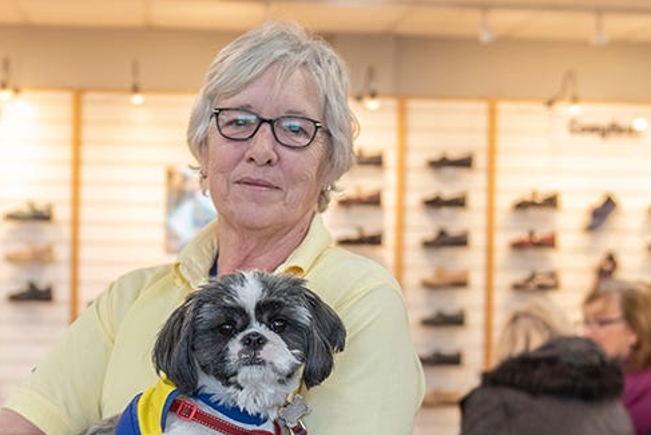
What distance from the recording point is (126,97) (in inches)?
295

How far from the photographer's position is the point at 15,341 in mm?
7271

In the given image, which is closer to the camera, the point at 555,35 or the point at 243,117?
the point at 243,117

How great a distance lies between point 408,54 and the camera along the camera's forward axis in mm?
7870

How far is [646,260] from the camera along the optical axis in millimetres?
7903

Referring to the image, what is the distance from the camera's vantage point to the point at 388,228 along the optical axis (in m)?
7.70

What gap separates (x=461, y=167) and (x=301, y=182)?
6.28 m

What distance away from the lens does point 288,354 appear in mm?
1417

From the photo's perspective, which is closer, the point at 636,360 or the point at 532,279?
the point at 636,360

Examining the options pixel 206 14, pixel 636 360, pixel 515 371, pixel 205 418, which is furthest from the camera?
pixel 206 14

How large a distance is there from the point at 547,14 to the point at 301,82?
5723mm

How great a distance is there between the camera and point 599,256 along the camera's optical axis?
7.85 metres

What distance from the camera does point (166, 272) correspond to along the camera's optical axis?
172 centimetres

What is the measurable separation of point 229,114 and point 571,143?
6.59m

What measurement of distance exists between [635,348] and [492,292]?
3.09 metres

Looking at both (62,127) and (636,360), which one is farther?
(62,127)

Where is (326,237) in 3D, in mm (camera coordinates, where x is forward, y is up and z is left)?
(1664, -30, -1)

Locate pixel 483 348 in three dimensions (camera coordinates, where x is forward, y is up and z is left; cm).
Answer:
(773, -90, -107)

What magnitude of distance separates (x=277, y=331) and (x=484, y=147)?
6544 mm

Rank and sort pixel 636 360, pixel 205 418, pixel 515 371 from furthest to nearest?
pixel 636 360, pixel 515 371, pixel 205 418

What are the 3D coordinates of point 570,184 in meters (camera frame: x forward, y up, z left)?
(7.90, 0.22, -1.68)

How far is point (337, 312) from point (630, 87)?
22.8ft

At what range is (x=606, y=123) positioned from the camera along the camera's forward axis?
7.96m
